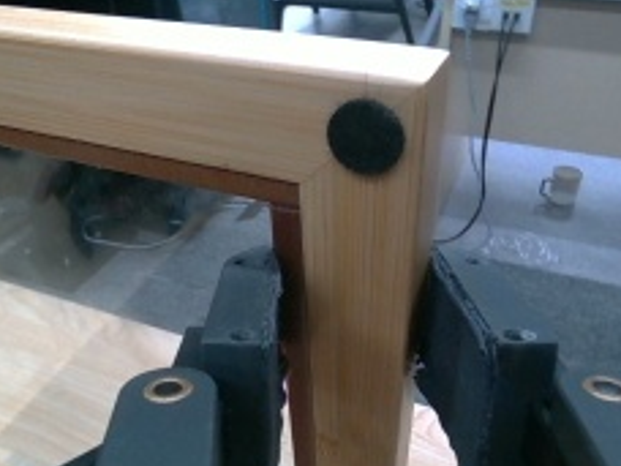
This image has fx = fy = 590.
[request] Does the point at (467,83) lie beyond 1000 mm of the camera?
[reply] yes
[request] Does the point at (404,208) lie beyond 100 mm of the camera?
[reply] no
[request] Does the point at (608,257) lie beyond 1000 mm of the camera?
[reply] yes
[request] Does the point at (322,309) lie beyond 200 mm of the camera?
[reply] no
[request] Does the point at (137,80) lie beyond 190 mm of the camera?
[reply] no
